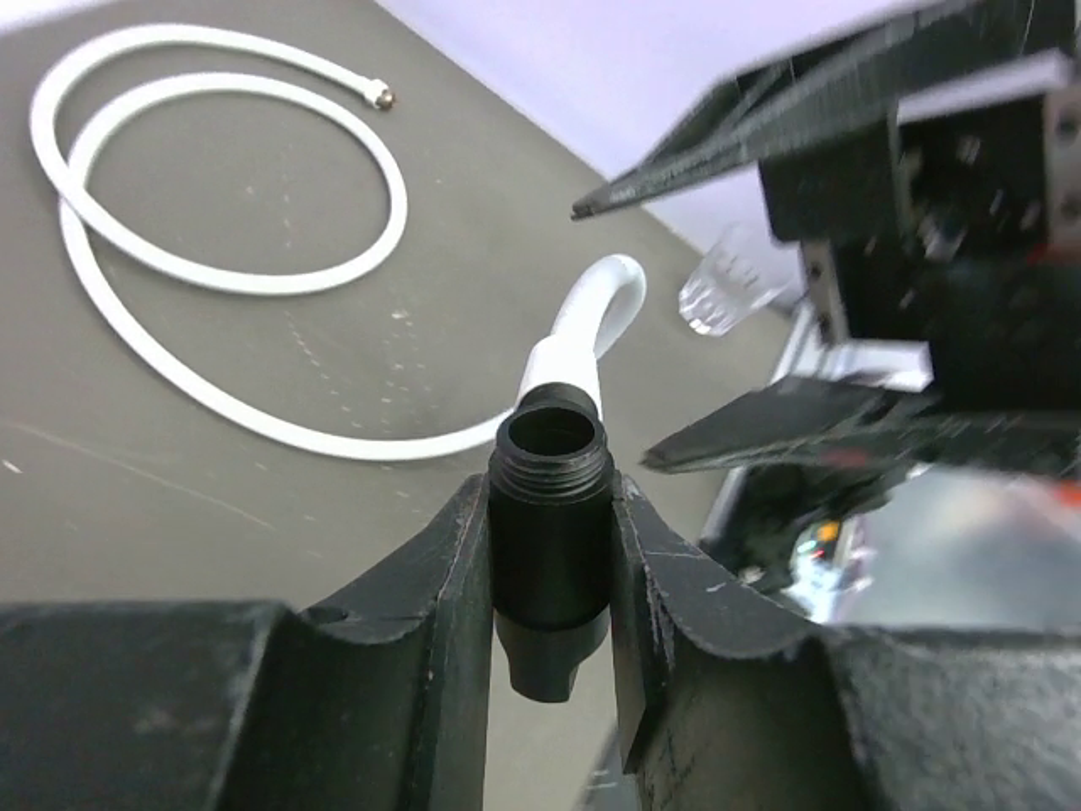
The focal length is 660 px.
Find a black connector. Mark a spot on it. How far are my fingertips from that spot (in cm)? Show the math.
Where the fingertips would meet: at (553, 491), depth ~ 14.9 cm
Black connector: at (549, 468), depth ~ 11.6 cm
Forward = object depth - fingertip depth = 11.6 - 14.9 = -3.3 cm
Right of the fingertips ~ -0.1 cm
Down from the fingertips ~ -0.8 cm
Total distance = sqrt(forward**2 + right**2 + down**2) = sqrt((-3.3)**2 + (-0.1)**2 + (-0.8)**2) = 3.4 cm
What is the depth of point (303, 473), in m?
0.45
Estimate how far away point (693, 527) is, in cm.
55.7
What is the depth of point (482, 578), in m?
0.11
